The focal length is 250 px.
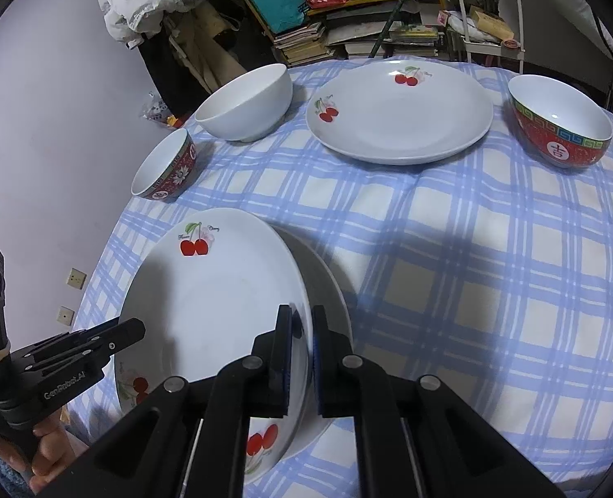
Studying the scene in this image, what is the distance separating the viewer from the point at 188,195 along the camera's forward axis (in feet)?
0.951

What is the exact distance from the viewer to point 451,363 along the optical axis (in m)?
0.123

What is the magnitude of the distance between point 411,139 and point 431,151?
0.090 ft

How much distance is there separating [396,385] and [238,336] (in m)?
0.111

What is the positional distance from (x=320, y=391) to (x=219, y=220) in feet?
0.431

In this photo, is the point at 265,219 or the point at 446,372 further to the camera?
the point at 265,219

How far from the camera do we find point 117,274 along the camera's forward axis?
1.013 feet

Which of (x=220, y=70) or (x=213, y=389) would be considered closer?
(x=213, y=389)

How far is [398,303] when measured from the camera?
5.95 inches

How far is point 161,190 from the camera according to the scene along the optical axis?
0.266m

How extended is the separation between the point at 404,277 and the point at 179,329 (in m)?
0.176

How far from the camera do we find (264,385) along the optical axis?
7.2 cm

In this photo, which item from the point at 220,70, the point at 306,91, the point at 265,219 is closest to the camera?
the point at 265,219

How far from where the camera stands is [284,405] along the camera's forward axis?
0.066 meters

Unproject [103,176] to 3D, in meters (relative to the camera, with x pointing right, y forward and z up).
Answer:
(-0.931, 0.847, 0.334)

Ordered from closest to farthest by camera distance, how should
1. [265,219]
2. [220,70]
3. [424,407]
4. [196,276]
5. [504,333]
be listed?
[424,407] → [504,333] → [196,276] → [265,219] → [220,70]

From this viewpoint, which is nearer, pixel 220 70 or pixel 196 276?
pixel 196 276

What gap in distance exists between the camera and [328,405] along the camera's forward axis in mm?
66

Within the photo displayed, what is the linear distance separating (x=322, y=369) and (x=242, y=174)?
0.235 meters

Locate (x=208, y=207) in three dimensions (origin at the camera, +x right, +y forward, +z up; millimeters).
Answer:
(-111, 270, 48)

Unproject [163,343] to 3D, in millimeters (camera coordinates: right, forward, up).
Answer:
(-121, 179, -80)

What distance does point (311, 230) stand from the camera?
0.654ft

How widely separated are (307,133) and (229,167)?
10.1 centimetres
